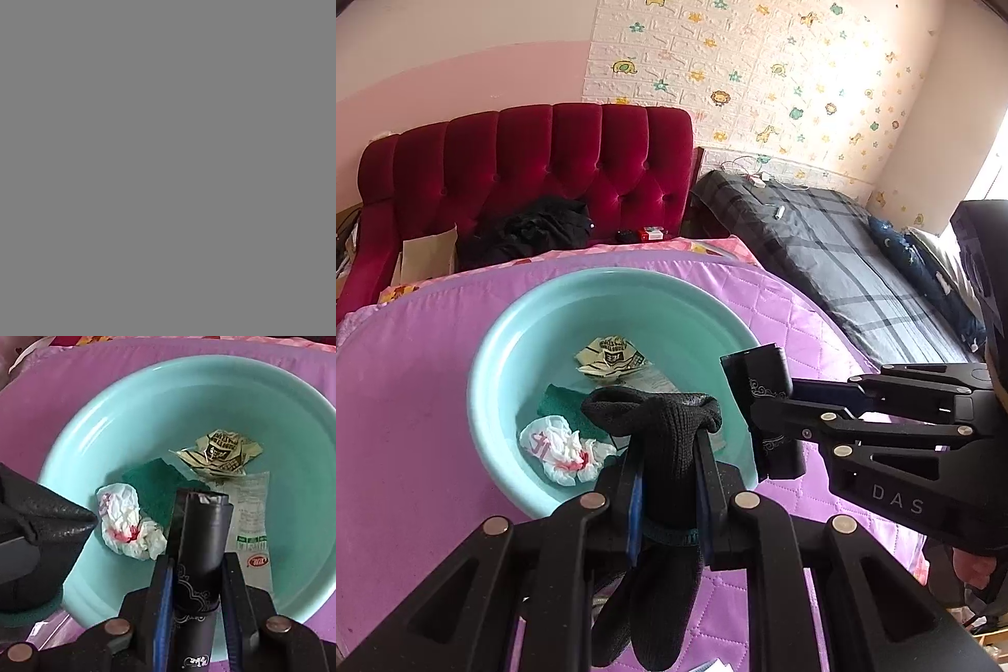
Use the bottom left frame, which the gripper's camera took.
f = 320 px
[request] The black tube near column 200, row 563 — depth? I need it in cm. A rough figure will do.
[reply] 11 cm.
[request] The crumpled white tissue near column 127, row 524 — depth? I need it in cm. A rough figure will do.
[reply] 29 cm.
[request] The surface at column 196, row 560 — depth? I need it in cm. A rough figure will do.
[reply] 11 cm.
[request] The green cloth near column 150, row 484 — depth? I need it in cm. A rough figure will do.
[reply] 33 cm.
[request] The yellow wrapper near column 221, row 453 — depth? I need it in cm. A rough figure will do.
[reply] 30 cm.
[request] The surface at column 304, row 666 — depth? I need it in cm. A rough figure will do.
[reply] 6 cm.
